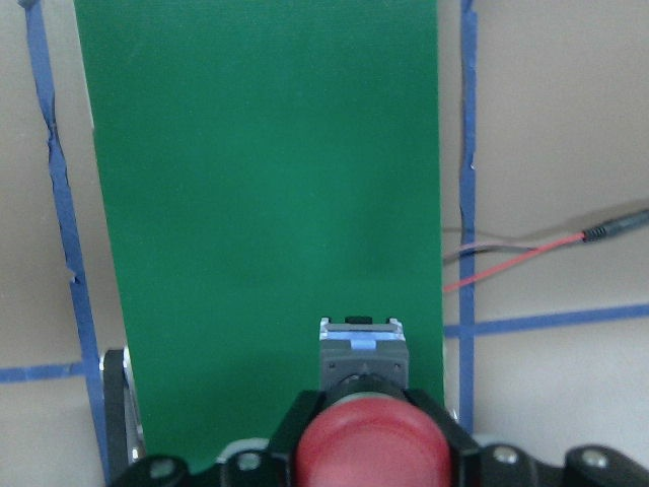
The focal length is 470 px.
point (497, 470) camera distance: 0.103 metres
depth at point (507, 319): 0.307 metres
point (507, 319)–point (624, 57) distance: 0.174 metres
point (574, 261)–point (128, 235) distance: 0.265 metres
